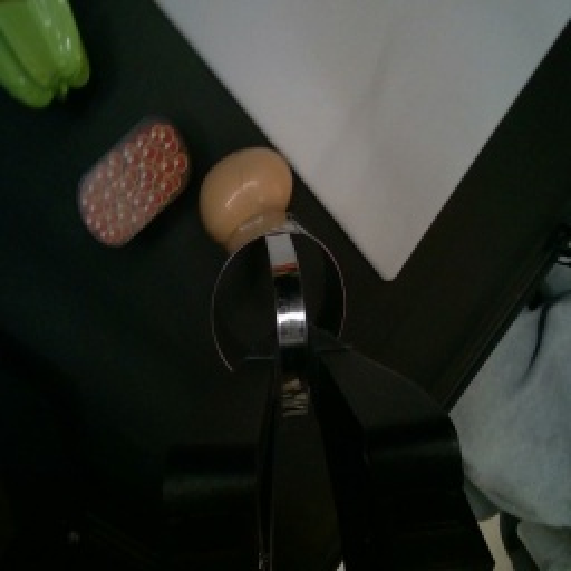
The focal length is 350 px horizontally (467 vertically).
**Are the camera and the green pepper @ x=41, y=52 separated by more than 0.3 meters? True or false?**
False.

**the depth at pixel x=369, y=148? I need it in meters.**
Close to 0.253 meters.

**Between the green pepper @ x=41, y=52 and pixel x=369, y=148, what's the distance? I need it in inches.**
Roughly 7.9 inches in a straight line.

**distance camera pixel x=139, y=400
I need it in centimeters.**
Somewhere near 27.1 centimeters.

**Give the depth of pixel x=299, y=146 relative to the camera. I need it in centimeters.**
Roughly 24.6 centimeters.

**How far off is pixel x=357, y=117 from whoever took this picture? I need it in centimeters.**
I'd estimate 24.8 centimeters.

